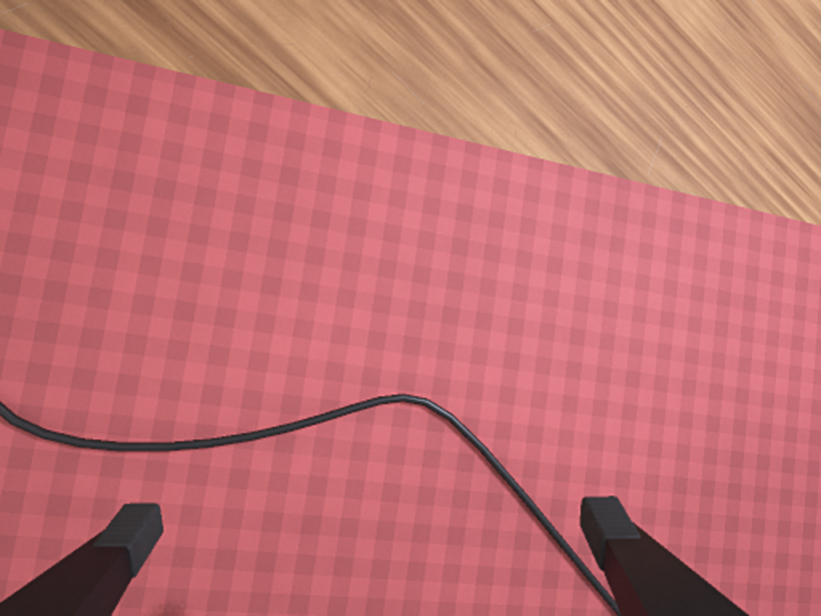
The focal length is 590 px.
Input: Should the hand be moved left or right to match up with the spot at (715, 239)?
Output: Confirmed: right.
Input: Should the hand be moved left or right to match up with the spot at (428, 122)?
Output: Confirmed: right.
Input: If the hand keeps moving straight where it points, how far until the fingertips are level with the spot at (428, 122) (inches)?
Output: That'd be 7.0 inches.
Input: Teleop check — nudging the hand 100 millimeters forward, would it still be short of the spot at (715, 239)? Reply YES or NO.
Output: YES.
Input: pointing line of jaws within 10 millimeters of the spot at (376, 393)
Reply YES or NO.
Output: NO.
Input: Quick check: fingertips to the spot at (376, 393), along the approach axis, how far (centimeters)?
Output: Something like 12.8 centimeters.
